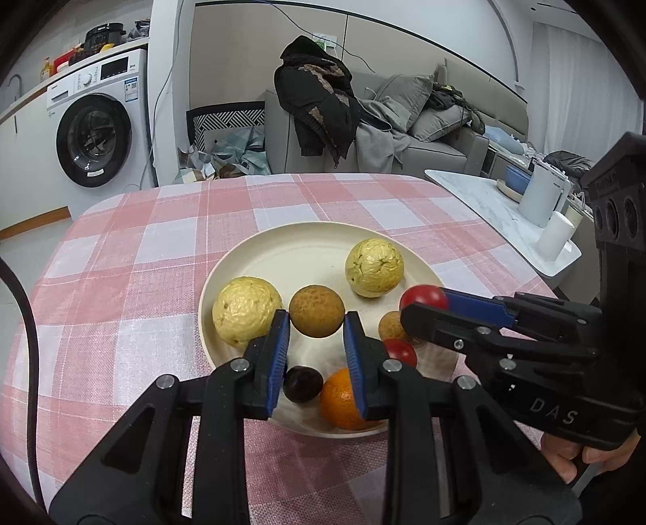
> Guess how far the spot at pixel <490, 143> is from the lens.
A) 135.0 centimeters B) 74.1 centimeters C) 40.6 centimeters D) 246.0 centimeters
A
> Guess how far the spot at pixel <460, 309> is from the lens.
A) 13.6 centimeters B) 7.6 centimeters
A
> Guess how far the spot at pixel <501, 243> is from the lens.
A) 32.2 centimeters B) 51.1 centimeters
A
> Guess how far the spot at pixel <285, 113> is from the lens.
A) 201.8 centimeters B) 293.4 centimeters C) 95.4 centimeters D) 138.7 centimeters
C
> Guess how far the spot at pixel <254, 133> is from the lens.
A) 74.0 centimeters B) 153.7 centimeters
B
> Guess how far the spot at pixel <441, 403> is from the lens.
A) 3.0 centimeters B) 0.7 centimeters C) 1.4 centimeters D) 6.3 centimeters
D
